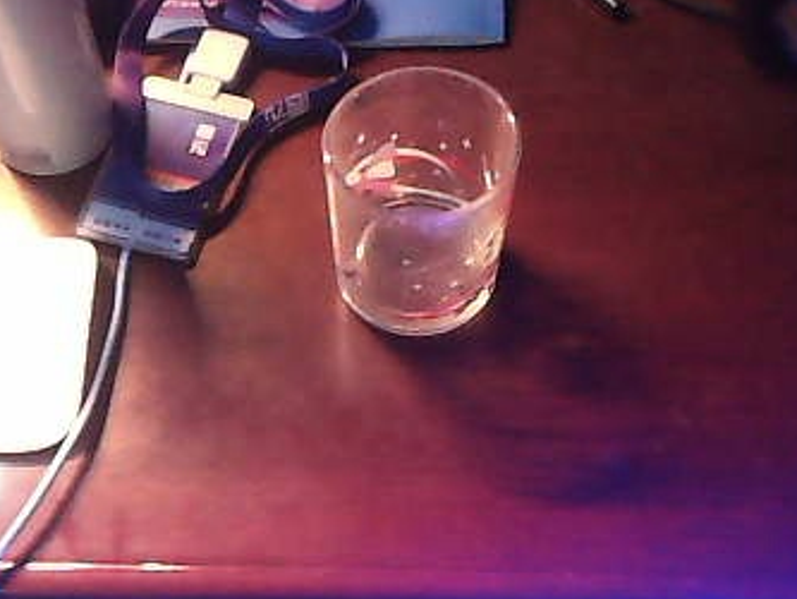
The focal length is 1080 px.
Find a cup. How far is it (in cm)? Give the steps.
Pixel: (420, 144)
Edge pixels: (420, 68), (420, 334)
Apparent span = 334 - 68 = 266 px
True span ≈ 11.5 cm
Distance = focal length * true span / apparent span = 1080 * 11.5 / 266 = 46.7 cm
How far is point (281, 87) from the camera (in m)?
0.575
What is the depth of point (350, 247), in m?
0.460
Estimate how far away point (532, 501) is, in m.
0.449
